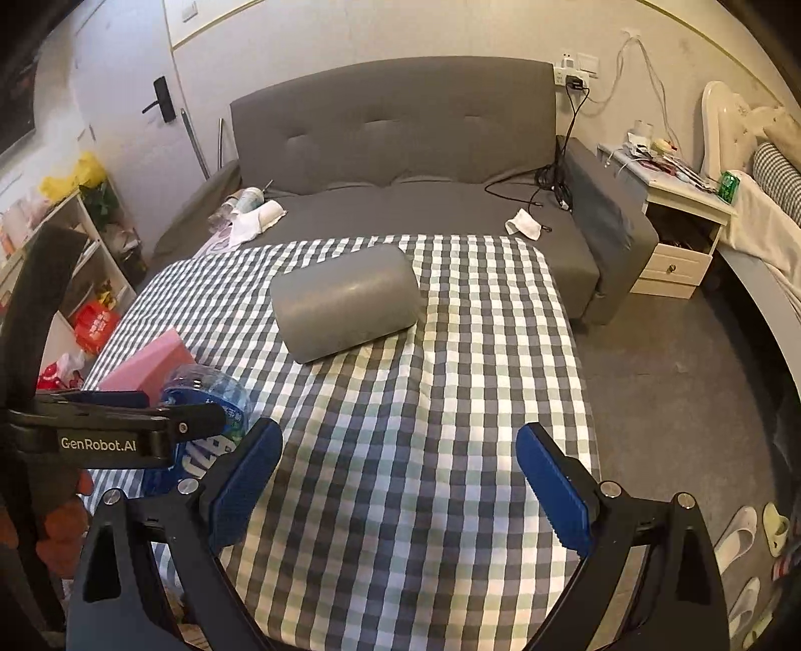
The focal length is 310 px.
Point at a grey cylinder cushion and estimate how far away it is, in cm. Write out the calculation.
Location: (332, 306)
Opposite edges: (277, 324), (416, 277)
Size in the image = sqrt((416 - 277)^2 + (324 - 277)^2) = 147 px
Actual size: about 10.0 cm
Distance from the camera = focal length * actual size / size in the image = 310 * 10.0 / 147 = 21.1 cm
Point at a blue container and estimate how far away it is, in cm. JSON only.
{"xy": [193, 383], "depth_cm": 16.0}
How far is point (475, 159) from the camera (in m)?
0.859
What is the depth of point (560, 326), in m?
0.238
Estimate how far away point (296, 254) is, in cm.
35.0
